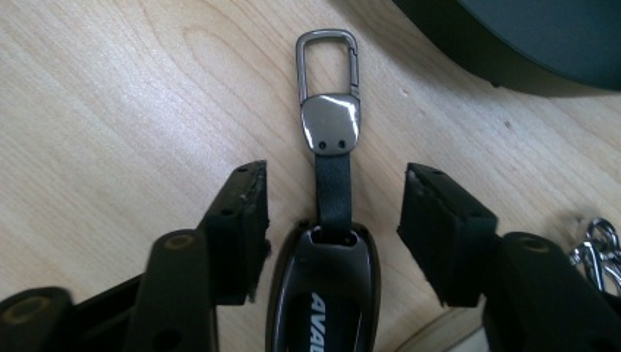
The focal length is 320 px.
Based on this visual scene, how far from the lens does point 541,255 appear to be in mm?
61

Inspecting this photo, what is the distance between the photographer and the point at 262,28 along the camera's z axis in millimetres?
111

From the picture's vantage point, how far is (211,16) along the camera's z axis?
0.363 ft

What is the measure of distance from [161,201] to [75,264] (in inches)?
1.82

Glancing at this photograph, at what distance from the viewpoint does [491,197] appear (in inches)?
4.81

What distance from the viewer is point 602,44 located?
11.0 centimetres

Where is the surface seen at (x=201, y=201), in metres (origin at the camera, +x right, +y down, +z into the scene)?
(-0.042, 0.010, 0.123)

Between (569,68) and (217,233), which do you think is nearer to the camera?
(217,233)

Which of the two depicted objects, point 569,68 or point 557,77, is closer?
point 557,77

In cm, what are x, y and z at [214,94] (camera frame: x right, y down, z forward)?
(-3.5, -2.9, 11.6)

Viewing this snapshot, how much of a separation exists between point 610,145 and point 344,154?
0.101 metres

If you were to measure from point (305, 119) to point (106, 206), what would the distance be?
85 millimetres

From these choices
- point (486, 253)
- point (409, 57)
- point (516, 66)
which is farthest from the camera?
point (409, 57)

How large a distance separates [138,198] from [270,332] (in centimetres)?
7.1

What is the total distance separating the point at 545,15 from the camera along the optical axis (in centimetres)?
10.8

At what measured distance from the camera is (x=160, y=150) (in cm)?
12.0

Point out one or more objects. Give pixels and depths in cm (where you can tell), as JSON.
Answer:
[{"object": "metal clip", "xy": [327, 66], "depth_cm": 11.4}, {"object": "silver key ring", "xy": [596, 248]}, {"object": "black car key fob", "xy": [322, 301], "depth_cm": 11.0}]

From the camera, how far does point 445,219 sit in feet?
0.233
